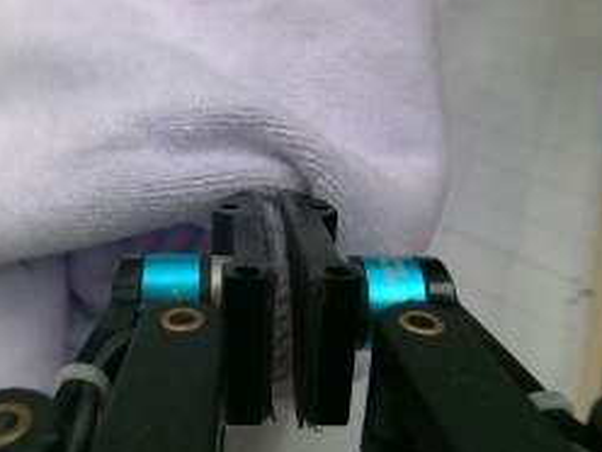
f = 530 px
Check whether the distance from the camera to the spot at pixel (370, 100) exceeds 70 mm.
Yes.
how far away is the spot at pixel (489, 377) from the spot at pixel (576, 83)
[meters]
Approx. 0.236 m.
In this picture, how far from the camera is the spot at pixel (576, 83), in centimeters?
Approx. 26.1 cm.
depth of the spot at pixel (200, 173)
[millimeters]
Approx. 120 mm.
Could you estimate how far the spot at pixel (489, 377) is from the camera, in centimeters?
Approx. 6.6 cm.
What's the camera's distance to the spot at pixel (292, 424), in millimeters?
Approx. 161 mm.
